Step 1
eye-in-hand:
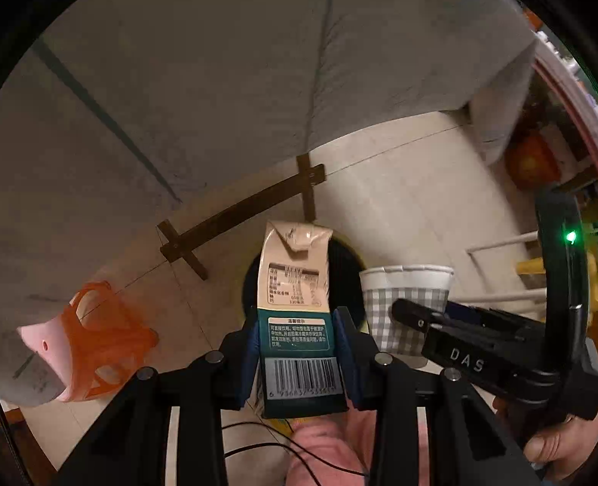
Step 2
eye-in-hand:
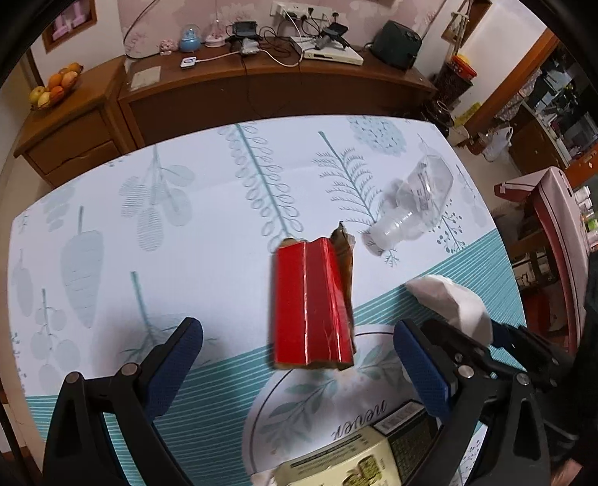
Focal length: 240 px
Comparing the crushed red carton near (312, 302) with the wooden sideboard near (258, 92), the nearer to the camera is the crushed red carton.
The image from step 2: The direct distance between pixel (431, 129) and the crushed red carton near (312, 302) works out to 360 mm.
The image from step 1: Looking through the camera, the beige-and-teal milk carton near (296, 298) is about 104 mm away.
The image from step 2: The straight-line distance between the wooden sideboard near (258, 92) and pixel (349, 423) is 1107 mm.
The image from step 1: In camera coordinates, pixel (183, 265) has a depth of 597 mm.
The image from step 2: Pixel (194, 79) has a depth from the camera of 682 mm.
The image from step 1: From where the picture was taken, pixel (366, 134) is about 777 mm away.
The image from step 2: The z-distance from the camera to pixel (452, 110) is 1393 mm.
